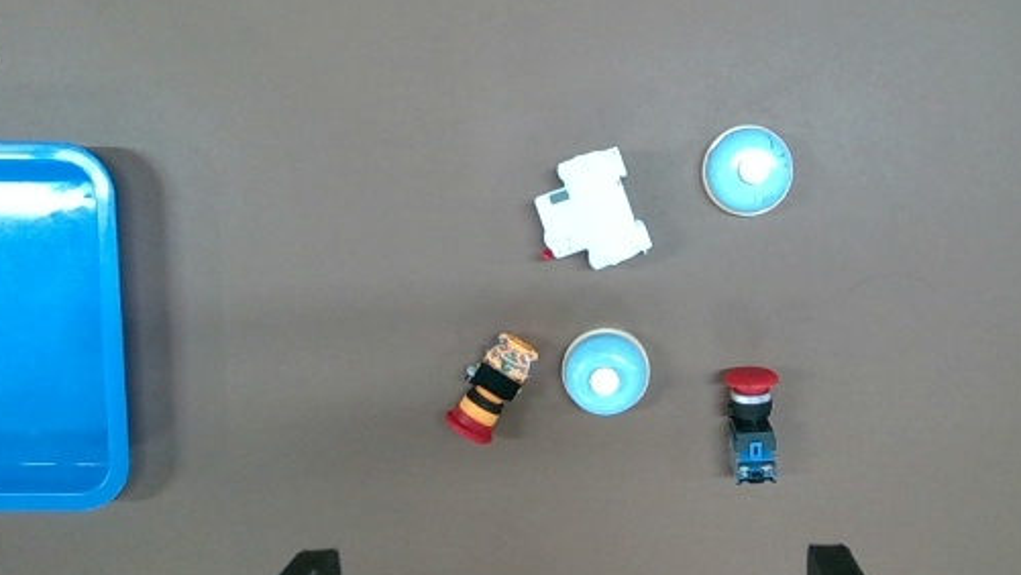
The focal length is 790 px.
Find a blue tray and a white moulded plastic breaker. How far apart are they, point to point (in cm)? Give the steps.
Blue tray: at (47, 402), depth ~ 58.8 cm
White moulded plastic breaker: at (587, 215), depth ~ 54.1 cm
Gap across the image ~ 43.1 cm
Depth gap = 58.8 - 54.1 = 4.7 cm
Total distance = sqrt(gap across the image**2 + depth gap**2) = sqrt(43.1**2 + 4.7**2) = 43.4 cm
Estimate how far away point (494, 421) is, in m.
0.565
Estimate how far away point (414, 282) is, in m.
0.581
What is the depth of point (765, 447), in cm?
55.7
